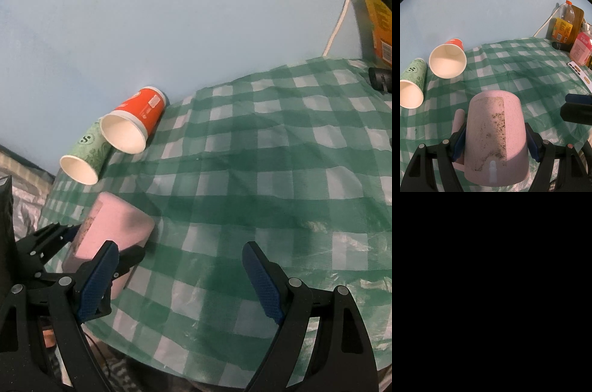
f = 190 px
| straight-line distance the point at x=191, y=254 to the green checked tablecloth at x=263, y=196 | 8.5 cm |
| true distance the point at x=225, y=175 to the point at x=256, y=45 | 22.1 cm |
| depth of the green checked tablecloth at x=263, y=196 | 16.1 cm |
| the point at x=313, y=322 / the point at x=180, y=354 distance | 11.4 cm |
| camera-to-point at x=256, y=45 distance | 20.7 cm |
